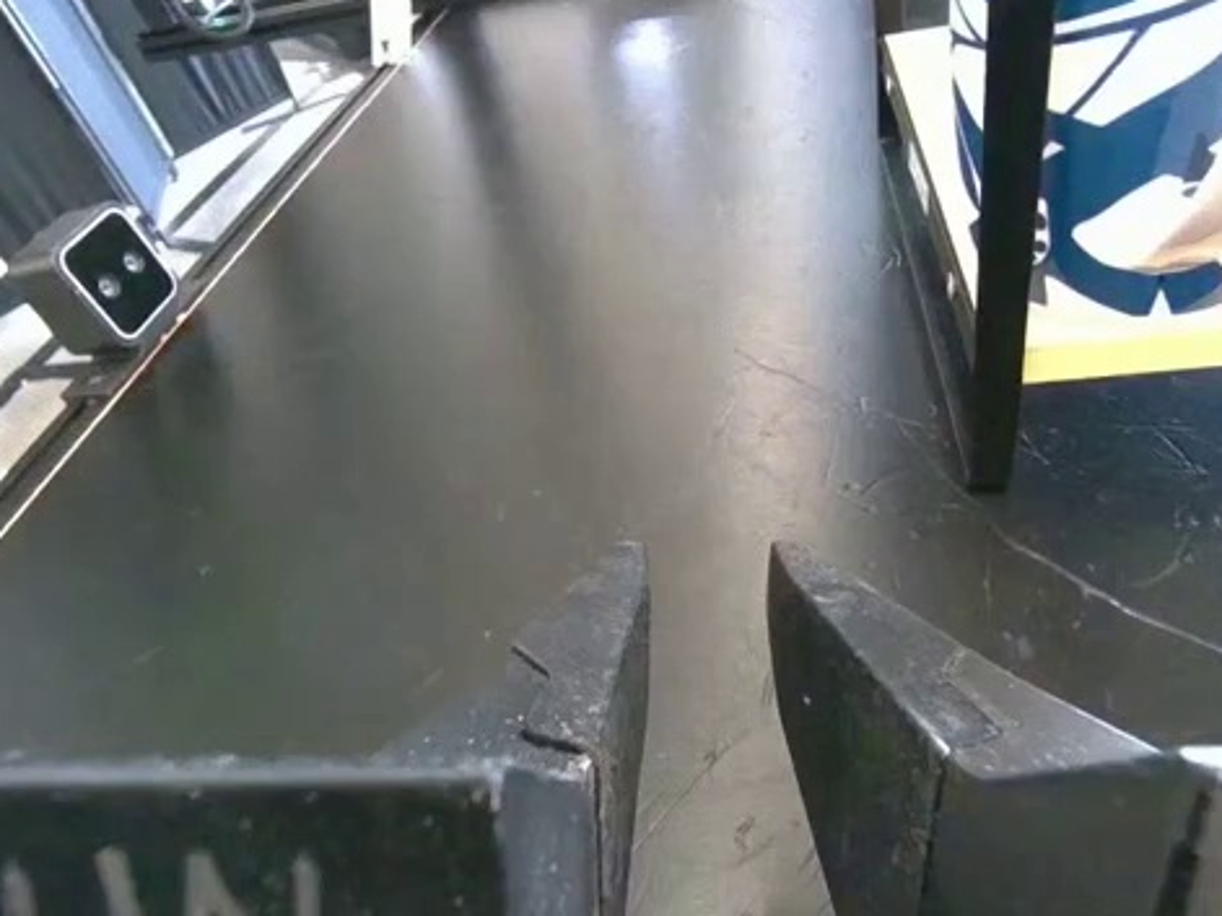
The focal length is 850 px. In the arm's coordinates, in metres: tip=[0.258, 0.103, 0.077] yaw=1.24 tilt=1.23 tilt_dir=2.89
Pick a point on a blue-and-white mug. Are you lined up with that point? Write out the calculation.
Blue-and-white mug: at (1218, 76)
Spot straight below the gripper: (797, 864)
Error right in the picture ~ 0.091 m
Error up in the picture ~ 0.076 m
Picture right, in the arm's axes = (cos(yaw), sin(yaw)) = (cos(1.24), sin(1.24)) = (0.325, 0.946)
Picture up, in the arm's axes = (-sin(yaw), cos(yaw)) = (-0.946, 0.325)
Move = error right * picture right + error up * picture up = 0.091 * (0.325, 0.946) + 0.076 * (-0.946, 0.325) = (-0.042, 0.111) m
Target = tip + move = (0.258, 0.103) + (-0.042, 0.111) = (0.216, 0.214) m
Distance to move = sqrt((-0.042)**2 + 0.111**2) = 0.119 m
Lined up (within 0.02 m)? 0.119 >= 0.02, so no
